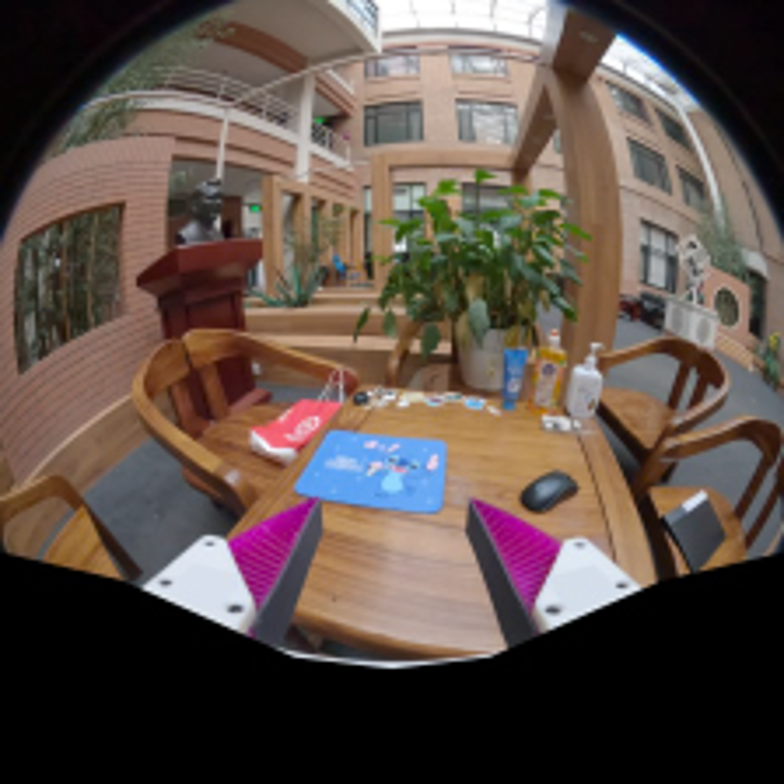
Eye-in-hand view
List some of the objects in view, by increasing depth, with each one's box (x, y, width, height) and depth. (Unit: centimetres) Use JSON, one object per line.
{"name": "black computer mouse", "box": [522, 472, 56, 39], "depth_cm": 44.6}
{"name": "blue mouse pad", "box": [294, 430, 150, 84], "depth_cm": 55.6}
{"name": "wooden chair", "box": [133, 329, 207, 185], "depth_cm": 57.6}
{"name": "orange bottle", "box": [528, 329, 39, 84], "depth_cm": 67.2}
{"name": "white pump bottle", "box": [567, 343, 35, 77], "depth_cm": 68.3}
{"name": "blue tube", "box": [504, 346, 24, 64], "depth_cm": 71.7}
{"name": "red paper bag", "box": [248, 399, 92, 67], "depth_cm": 87.6}
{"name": "dark bust statue", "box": [175, 178, 49, 67], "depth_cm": 115.2}
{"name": "wooden podium", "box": [136, 238, 134, 182], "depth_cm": 130.0}

